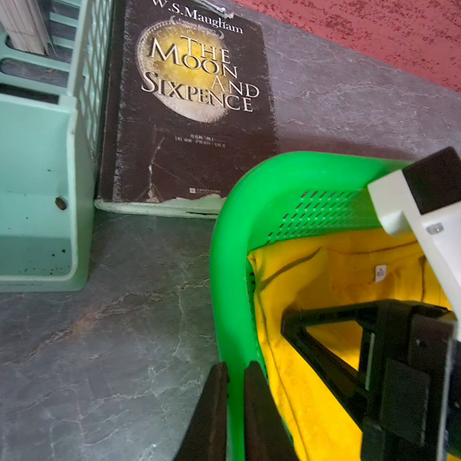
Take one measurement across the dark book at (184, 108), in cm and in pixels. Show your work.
Actual size ≈ 14.9 cm
Edges: (107, 101), (274, 117)
Size in pixels = √((274 - 107)² + (117 - 101)²) = 168 px
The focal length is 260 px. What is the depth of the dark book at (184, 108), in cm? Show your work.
Distance = focal length · actual size / size in pixels = 260 · 14.9 / 168 = 23.1 cm
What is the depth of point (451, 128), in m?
0.438
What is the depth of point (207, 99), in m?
0.239
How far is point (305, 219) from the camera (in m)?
0.183
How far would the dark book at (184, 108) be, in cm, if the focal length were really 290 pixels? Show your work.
Distance = focal length · actual size / size in pixels = 290 · 14.9 / 168 = 25.7 cm
